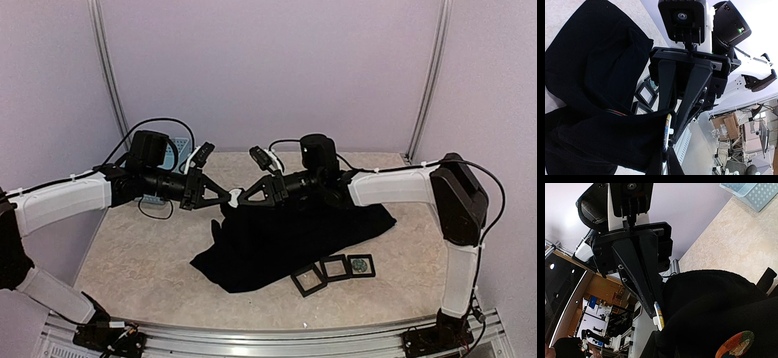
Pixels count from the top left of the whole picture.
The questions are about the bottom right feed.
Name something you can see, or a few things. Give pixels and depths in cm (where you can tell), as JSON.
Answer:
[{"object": "round orange-and-green brooch", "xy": [736, 345]}, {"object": "light-blue basket", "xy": [754, 196], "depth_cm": 23.5}]

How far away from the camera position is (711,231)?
0.482 metres

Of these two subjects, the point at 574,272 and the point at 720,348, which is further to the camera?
the point at 574,272

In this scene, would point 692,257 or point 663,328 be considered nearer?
point 663,328

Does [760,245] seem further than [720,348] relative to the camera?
Yes

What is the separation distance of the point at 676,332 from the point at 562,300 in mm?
5061

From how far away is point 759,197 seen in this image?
234mm

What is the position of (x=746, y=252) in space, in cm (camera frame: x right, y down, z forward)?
(23.1, -4.9, 28.3)

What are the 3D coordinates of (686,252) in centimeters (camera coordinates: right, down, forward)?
(12.9, -10.1, 66.5)

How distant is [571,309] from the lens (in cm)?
374.3

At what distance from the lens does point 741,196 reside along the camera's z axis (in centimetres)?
25.4

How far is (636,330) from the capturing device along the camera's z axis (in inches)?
29.70

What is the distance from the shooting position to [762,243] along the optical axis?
242 millimetres

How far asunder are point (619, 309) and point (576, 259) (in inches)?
125.59

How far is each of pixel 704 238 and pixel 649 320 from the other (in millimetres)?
505

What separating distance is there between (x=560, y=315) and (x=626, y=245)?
5142 millimetres

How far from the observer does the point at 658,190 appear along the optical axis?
45.9 cm

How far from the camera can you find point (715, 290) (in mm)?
104
